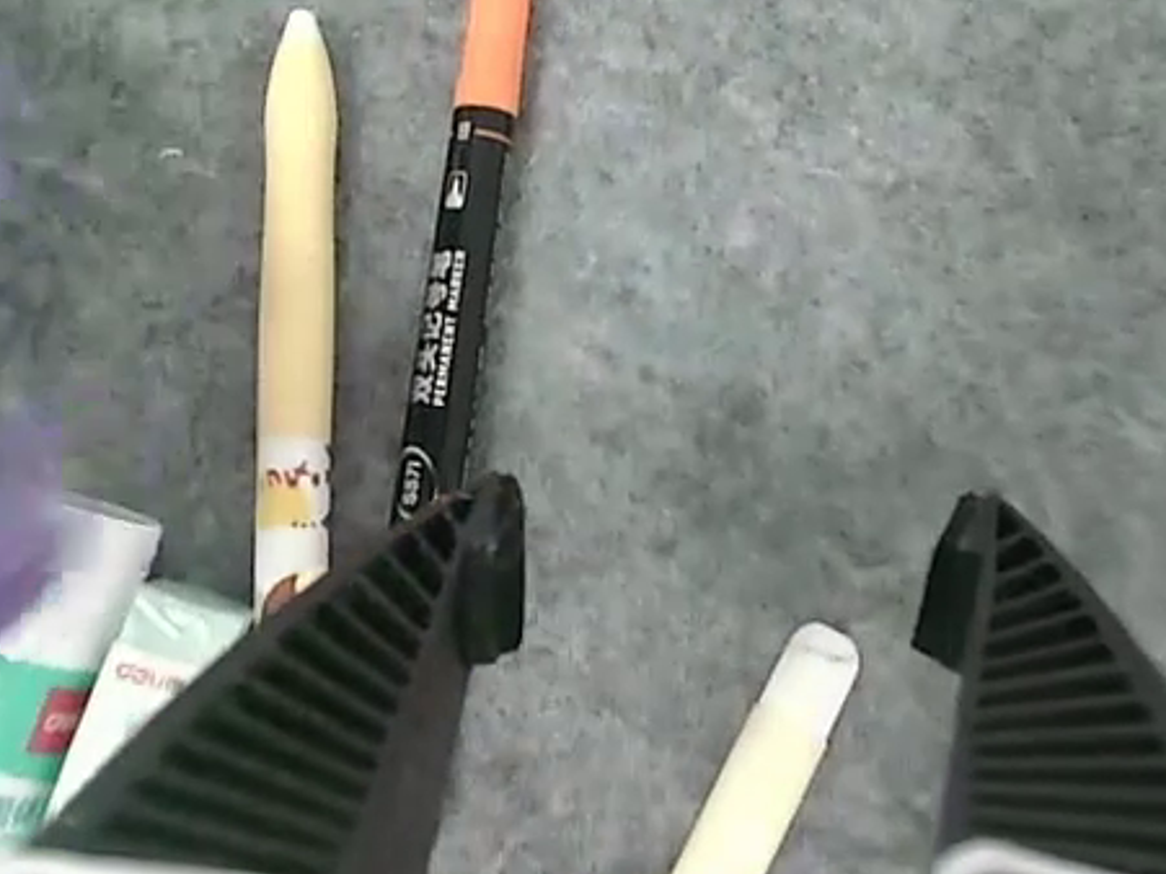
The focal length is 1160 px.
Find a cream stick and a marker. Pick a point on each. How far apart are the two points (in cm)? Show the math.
Cream stick: at (751, 802), depth ~ 17.0 cm
Marker: at (458, 262), depth ~ 18.1 cm
Difference across the image ~ 9.1 cm
Depth difference = 18.1 - 17.0 = 1.1 cm
Straight-line distance = sqrt(difference across the image**2 + depth difference**2) = sqrt(9.1**2 + 1.1**2) = 9.2 cm
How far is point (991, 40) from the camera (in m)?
0.206
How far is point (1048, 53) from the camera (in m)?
0.206
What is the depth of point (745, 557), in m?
0.183
